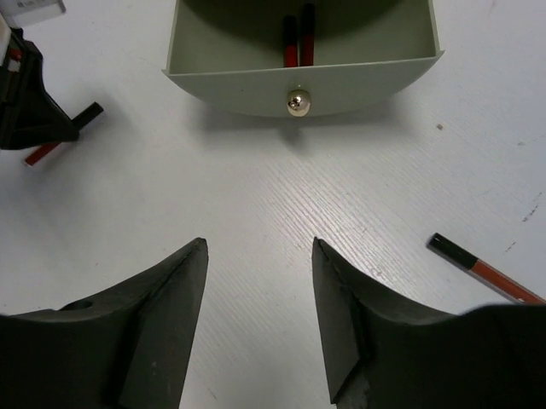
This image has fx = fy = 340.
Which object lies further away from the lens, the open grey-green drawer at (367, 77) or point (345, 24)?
point (345, 24)
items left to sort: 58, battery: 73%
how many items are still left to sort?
58 items
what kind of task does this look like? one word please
tidying
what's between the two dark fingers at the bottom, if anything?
nothing, they're open and empty
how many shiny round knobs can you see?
there's one shiny round knob.
